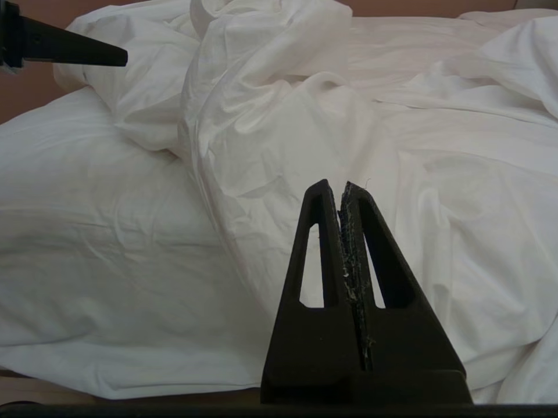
The distance from the camera to the spot at pixel x=85, y=291 is 50.1cm.
The distance from the camera to the spot at pixel x=127, y=130 is 51.9cm.
The distance from the camera to the spot at pixel x=8, y=98 is 156.0cm.
The distance from the camera to the spot at pixel x=266, y=145 is 28.3cm.
The distance from the camera to the spot at pixel x=86, y=253 is 47.3cm.
